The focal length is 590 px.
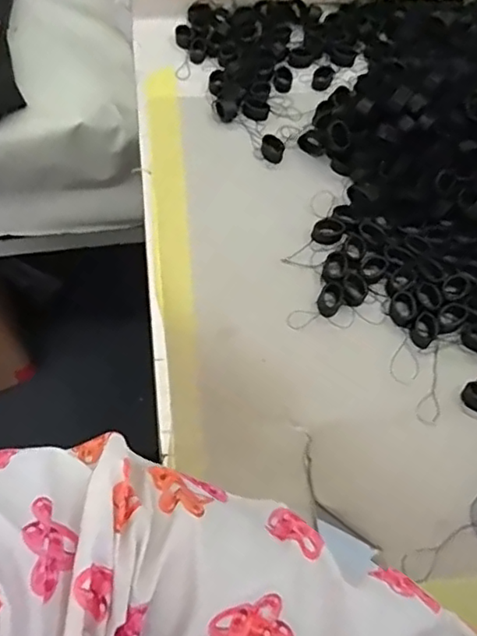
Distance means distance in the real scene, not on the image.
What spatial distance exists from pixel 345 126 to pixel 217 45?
0.148 metres

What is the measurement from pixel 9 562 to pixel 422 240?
0.313 meters

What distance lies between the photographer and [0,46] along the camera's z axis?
23.25 inches

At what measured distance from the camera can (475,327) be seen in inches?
14.60

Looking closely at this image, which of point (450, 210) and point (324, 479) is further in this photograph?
point (450, 210)

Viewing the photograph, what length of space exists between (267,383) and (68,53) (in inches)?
17.45

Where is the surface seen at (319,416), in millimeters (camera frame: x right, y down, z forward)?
(44, 55, 335)

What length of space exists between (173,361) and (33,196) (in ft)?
1.205

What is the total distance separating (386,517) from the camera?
31.1cm

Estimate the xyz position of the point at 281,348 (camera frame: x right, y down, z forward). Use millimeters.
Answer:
(25, 18, 358)

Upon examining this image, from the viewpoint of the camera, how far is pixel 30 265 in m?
1.357

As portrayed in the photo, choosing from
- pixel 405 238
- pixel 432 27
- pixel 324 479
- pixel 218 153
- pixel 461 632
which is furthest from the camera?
pixel 432 27

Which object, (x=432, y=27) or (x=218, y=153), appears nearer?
(x=218, y=153)

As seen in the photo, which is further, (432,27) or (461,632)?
(432,27)

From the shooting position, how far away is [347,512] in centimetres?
31.0

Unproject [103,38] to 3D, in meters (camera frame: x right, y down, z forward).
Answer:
(-0.142, -0.292, 0.610)

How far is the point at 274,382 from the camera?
13.64 inches

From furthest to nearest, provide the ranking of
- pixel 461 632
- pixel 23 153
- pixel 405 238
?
pixel 23 153
pixel 405 238
pixel 461 632

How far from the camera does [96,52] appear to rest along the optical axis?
0.597m

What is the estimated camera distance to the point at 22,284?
136.5 centimetres

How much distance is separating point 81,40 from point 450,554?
1.894 feet

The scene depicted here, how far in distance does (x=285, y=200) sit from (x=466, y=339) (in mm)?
148

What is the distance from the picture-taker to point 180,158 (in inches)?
16.96
